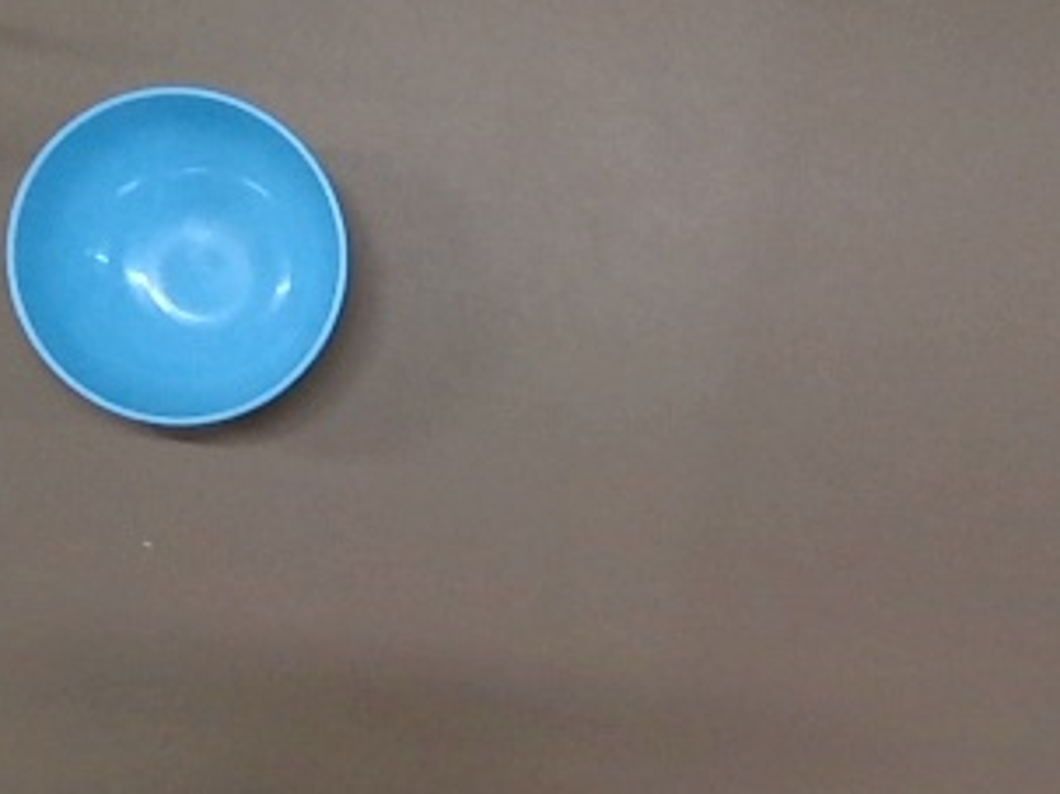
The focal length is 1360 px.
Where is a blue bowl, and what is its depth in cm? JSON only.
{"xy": [176, 225], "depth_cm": 57.2}
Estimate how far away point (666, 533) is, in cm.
60.8
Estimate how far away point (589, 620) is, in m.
0.608
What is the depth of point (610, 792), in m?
0.613
